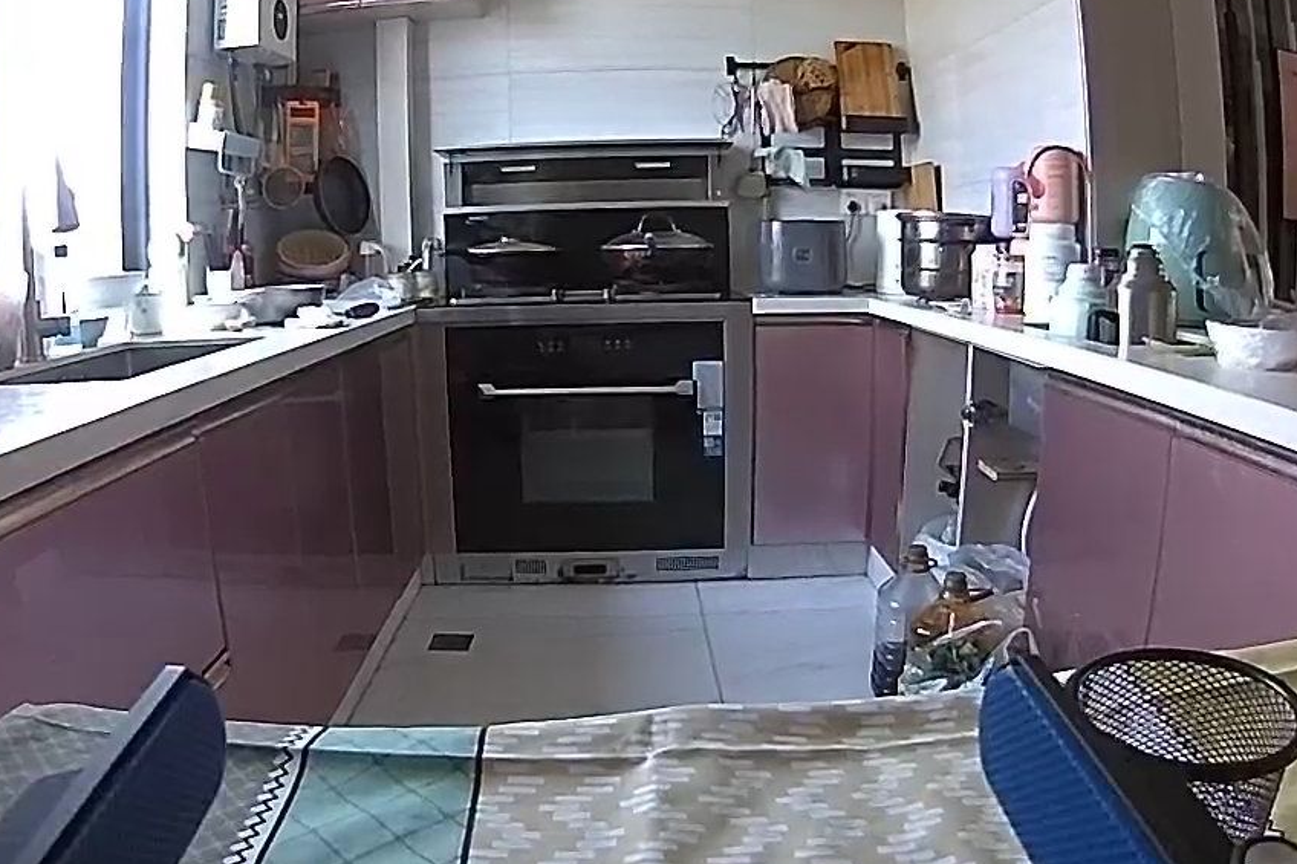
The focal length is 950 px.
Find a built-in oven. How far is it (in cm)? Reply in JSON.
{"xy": [597, 453], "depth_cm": 259.6}
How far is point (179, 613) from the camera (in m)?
1.07
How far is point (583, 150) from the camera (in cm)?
290.1
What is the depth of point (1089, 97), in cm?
174.7
